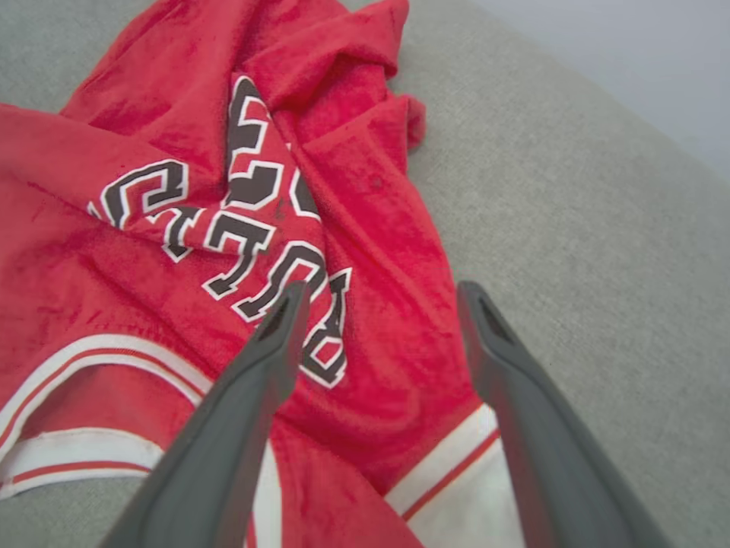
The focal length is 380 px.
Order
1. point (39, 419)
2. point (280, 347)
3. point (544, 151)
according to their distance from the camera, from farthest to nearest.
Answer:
point (544, 151), point (39, 419), point (280, 347)

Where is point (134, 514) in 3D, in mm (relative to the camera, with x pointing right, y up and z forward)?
(-33, -35, 53)

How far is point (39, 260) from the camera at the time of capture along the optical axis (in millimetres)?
175

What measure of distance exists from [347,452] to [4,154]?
227 mm

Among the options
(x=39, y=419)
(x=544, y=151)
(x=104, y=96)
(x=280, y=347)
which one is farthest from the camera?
(x=544, y=151)

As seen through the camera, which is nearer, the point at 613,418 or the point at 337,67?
the point at 613,418

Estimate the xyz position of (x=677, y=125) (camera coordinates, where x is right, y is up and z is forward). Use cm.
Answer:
(37.8, 18.0, 42.1)

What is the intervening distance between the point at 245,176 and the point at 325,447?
5.08 inches

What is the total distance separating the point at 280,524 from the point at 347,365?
6.4 cm

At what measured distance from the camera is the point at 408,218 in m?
0.184

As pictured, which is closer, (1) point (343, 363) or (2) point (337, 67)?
(1) point (343, 363)

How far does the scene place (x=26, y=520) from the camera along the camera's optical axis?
15.0 cm

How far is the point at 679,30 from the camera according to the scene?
362 mm

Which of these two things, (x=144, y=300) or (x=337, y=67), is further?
(x=337, y=67)

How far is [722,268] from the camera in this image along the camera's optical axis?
9.24 inches

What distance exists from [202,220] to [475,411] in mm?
146

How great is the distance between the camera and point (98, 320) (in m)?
0.170

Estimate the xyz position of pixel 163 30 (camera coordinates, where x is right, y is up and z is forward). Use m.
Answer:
(-0.128, 0.155, 0.233)

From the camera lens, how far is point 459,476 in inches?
6.10

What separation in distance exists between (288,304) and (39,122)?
0.618 feet

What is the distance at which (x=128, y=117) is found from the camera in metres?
0.207

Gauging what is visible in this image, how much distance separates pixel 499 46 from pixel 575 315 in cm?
23.1

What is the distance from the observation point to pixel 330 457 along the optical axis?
14.7cm
